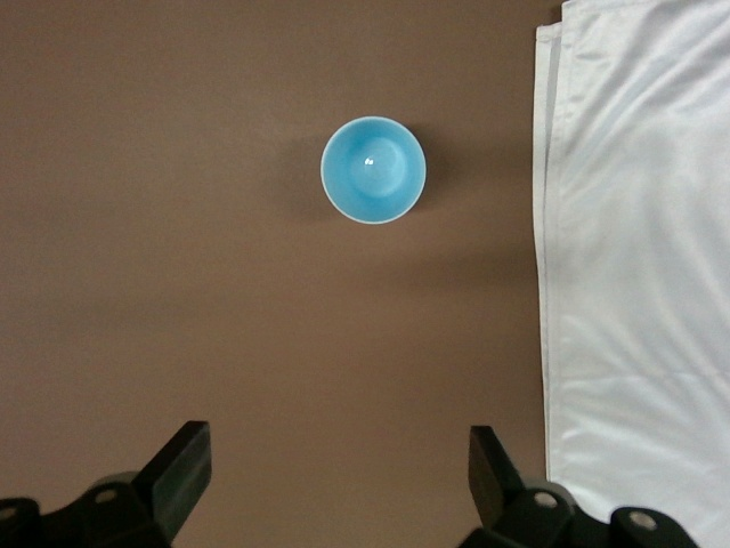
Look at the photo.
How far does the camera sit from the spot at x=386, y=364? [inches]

About 17.8 in.

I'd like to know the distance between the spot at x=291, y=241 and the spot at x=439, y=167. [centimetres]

The distance is about 15.4 cm.

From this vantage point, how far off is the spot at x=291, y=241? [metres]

It's 0.424 m away.

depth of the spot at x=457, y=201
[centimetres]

Looks like 40.4 cm.

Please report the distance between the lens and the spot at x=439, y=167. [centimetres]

Around 39.7 cm.

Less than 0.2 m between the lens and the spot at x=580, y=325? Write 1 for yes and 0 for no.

0

